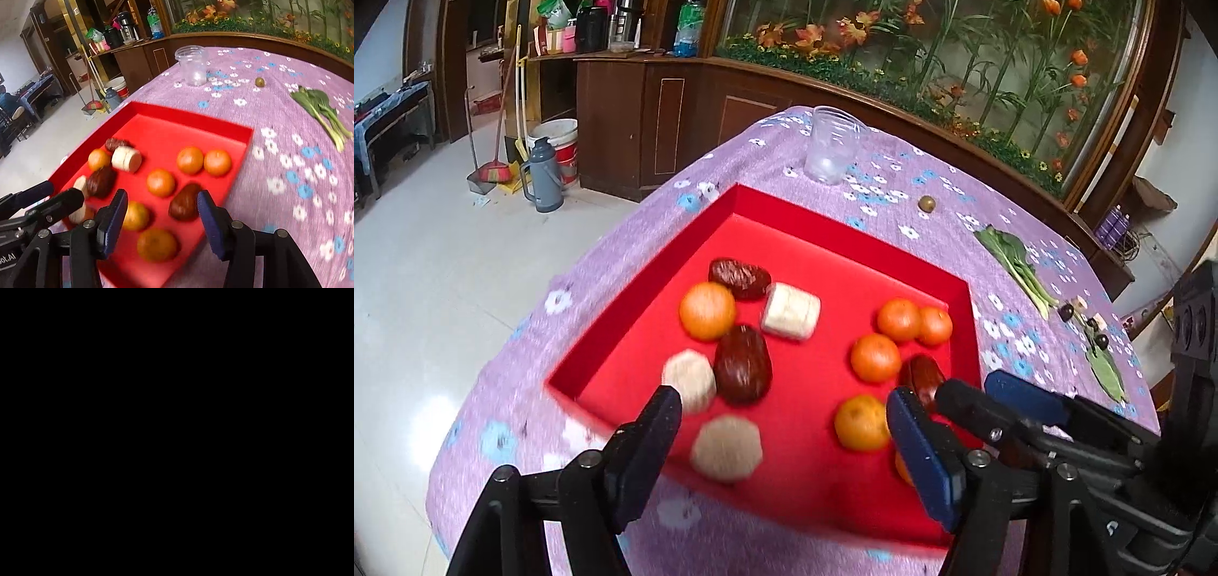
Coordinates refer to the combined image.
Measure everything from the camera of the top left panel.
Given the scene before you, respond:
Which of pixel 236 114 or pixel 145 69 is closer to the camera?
pixel 236 114

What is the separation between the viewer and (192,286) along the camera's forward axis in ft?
0.353

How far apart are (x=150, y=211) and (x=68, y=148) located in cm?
187.6

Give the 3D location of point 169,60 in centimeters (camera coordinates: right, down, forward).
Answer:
(-5.2, -78.4, 136.2)

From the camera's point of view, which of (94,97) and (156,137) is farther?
(94,97)

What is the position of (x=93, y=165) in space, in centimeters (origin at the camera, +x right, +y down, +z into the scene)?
(-12.3, 3.2, 21.4)

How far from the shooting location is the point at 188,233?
0.149 m

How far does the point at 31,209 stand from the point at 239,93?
37.0 centimetres

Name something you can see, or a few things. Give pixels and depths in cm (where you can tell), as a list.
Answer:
- clear plastic cup [194,64]
- orange [156,245]: 11.9 cm
- small green fruit [259,82]: 31.3 cm
- red tray [243,151]

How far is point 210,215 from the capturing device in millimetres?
85

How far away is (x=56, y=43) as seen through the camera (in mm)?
2179

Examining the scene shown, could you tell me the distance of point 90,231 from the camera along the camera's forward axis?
0.063 metres

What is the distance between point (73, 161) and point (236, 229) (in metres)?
0.259

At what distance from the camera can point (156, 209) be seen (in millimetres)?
175

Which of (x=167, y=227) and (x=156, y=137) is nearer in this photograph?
(x=167, y=227)

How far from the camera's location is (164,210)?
0.172m

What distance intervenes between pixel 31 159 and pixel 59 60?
218.8 cm

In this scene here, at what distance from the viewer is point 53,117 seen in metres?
2.420
